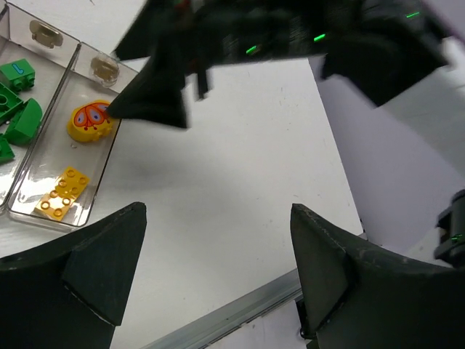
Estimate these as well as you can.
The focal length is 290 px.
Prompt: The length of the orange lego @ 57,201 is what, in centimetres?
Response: approx. 6.4cm

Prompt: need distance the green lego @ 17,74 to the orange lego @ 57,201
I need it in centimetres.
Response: approx. 16.0cm

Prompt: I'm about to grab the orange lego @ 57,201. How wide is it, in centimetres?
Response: approx. 2.8cm

